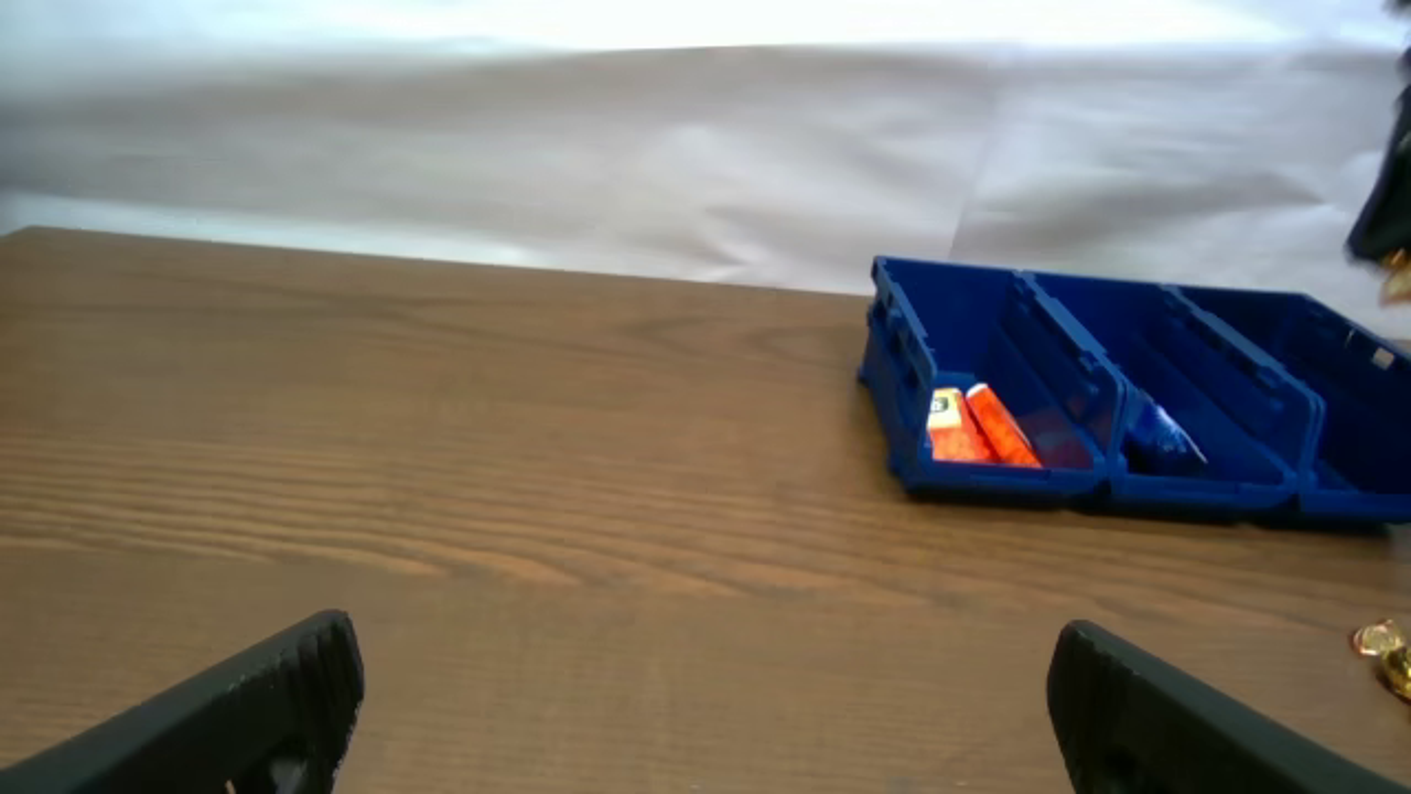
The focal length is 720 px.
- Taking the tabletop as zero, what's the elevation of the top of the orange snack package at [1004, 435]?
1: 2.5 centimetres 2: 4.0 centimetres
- 2
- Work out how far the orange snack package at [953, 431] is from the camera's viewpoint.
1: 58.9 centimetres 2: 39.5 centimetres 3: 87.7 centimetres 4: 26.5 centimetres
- 2
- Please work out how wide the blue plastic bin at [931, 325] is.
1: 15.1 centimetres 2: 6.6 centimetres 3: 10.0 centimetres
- 1
